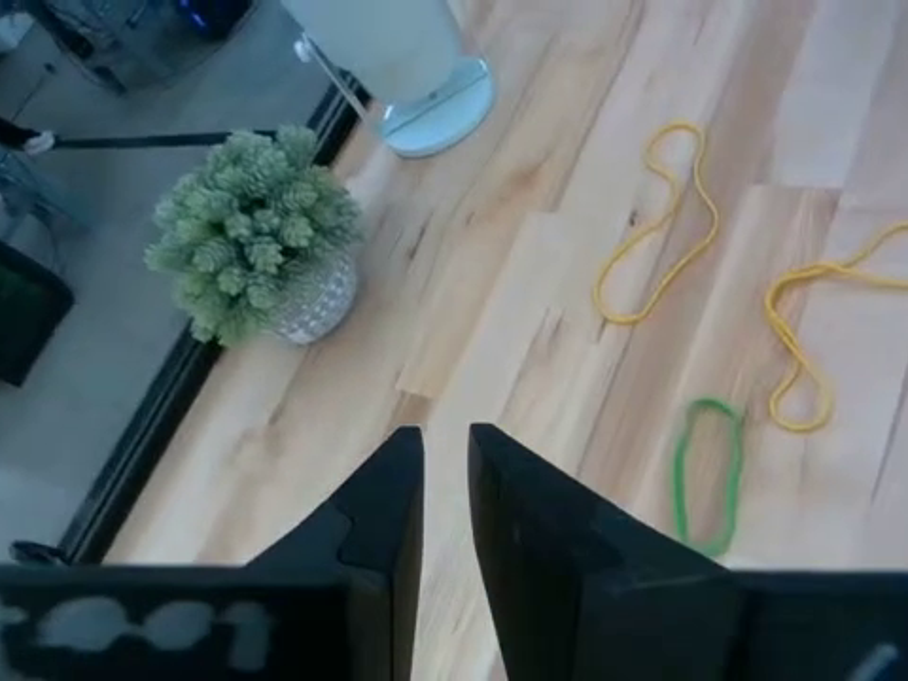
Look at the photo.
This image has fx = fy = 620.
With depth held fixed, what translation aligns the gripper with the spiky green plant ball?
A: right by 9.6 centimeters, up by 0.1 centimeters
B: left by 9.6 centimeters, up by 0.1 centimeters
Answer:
B
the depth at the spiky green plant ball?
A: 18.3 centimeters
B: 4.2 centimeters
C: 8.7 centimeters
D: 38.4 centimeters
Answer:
D
